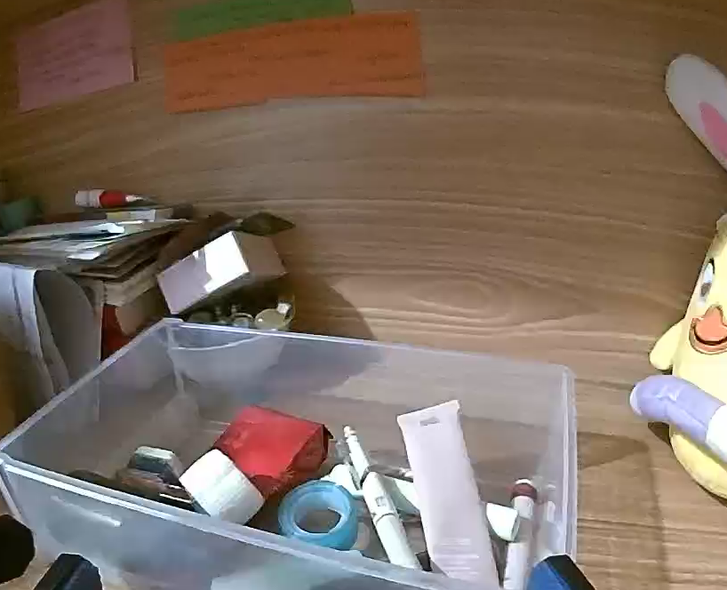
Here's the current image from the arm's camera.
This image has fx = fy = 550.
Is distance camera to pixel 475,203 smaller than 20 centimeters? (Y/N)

N

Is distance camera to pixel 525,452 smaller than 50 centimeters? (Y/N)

Y

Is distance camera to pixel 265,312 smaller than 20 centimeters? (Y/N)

N

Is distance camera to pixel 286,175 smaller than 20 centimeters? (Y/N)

N

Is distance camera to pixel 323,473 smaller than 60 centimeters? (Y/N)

Y

